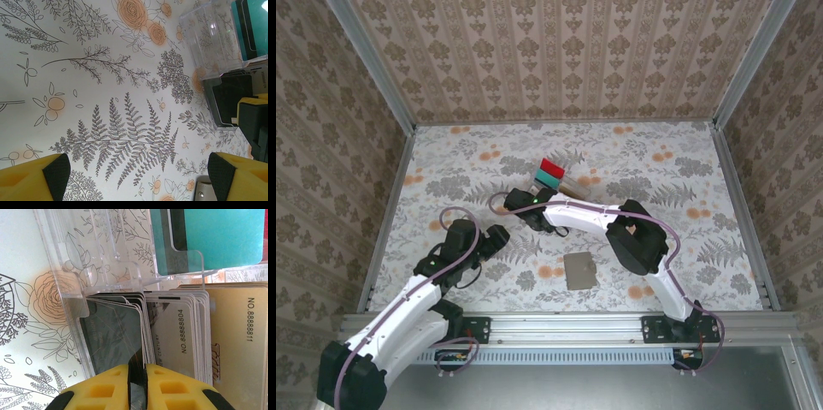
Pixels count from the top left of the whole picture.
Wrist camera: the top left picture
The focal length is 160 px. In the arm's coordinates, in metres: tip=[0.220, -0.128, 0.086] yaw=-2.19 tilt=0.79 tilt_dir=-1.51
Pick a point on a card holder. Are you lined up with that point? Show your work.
Card holder: pixel (201, 190)
Going straight down, the gripper lands at: (89, 138)
Gap right in the picture ≈ 0.169 m
Gap up in the picture ≈ -0.103 m
Picture right, in the arm's axes = (cos(yaw), sin(yaw)) = (cos(-2.19), sin(-2.19)) = (-0.580, -0.814)
Picture up, in the arm's axes = (-sin(yaw), cos(yaw)) = (0.814, -0.580)
Move = gap right · picture right + gap up · picture up = 0.169 · (-0.580, -0.814) + (-0.103) · (0.814, -0.580) = (-0.182, -0.078) m
Goal = tip + move = (0.220, -0.128) + (-0.182, -0.078) = (0.038, -0.206) m
Length of the move = √((-0.182)² + (-0.078)²) = 0.198 m
Lined up (within 0.02 m)? 0.198 ≥ 0.02, so no
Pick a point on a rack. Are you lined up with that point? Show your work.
Rack: pixel (209, 38)
Going straight down, the gripper lands at: (89, 138)
Gap right in the picture ≈ 0.210 m
Gap up in the picture ≈ 0.140 m
Picture right, in the arm's axes = (cos(yaw), sin(yaw)) = (cos(-2.19), sin(-2.19)) = (-0.580, -0.814)
Picture up, in the arm's axes = (-sin(yaw), cos(yaw)) = (0.814, -0.580)
Move = gap right · picture right + gap up · picture up = 0.210 · (-0.580, -0.814) + 0.140 · (0.814, -0.580) = (-0.008, -0.252) m
Goal = tip + move = (0.220, -0.128) + (-0.008, -0.252) = (0.212, -0.380) m
Length of the move = √((-0.008)² + (-0.252)²) = 0.252 m
Lined up (within 0.02 m)? 0.252 ≥ 0.02, so no
